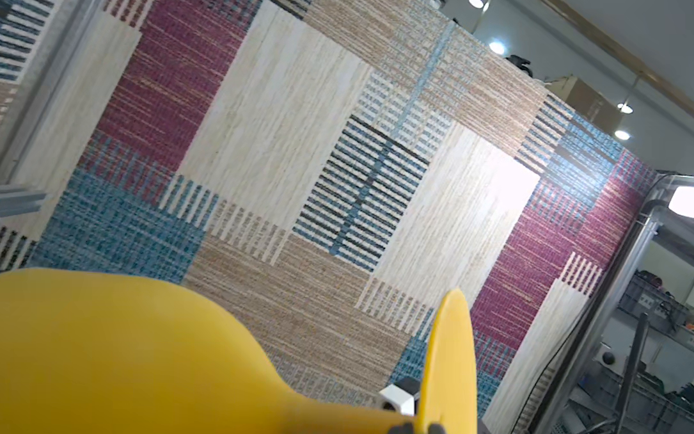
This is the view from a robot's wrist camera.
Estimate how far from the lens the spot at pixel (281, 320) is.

About 0.793 m from the camera.

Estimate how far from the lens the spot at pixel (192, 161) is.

About 0.749 m from the camera.

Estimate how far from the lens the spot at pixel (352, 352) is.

About 0.806 m from the camera.

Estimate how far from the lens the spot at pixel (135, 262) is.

About 0.775 m from the camera.

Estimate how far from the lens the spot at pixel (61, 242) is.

About 0.769 m from the camera.

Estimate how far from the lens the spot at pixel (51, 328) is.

About 0.144 m from the camera.

